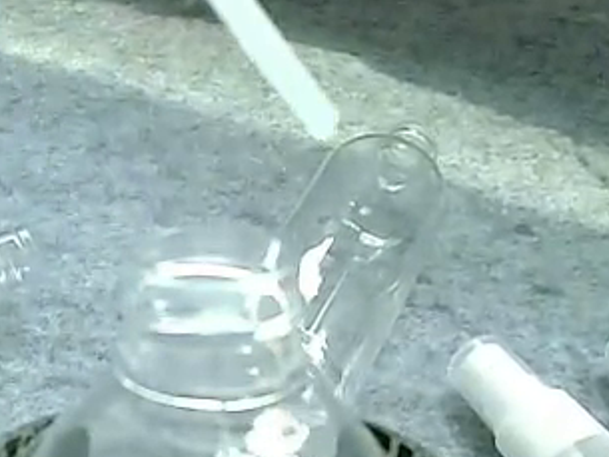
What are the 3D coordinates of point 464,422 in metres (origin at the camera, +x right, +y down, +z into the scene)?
(0.042, 0.051, 0.243)

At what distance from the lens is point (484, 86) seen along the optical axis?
14.40 inches

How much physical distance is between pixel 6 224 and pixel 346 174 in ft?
0.39

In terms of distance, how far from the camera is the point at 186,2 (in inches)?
16.52

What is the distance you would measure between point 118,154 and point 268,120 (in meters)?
0.06

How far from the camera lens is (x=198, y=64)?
37.8 cm

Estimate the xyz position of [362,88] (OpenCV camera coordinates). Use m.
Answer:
(0.023, -0.055, 0.364)

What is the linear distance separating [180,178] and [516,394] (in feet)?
0.48

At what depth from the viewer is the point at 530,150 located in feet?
1.10

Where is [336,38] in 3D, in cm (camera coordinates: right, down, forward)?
(1.3, -8.1, 39.4)

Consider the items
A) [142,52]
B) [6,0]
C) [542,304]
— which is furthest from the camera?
[6,0]

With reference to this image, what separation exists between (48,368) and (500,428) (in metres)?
0.12

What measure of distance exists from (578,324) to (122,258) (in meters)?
0.14

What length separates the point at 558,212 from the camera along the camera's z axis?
1.012 feet

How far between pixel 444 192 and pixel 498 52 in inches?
3.81

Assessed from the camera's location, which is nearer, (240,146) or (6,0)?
(240,146)

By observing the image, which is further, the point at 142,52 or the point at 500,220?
the point at 142,52

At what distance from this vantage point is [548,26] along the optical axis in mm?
400

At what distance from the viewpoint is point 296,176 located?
32.1 cm

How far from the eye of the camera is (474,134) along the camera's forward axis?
342 mm

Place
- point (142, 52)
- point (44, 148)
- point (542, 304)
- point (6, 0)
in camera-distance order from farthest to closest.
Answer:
point (6, 0) > point (142, 52) > point (44, 148) > point (542, 304)

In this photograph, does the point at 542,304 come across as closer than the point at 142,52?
Yes

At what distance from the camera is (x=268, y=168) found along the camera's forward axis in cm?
32.5
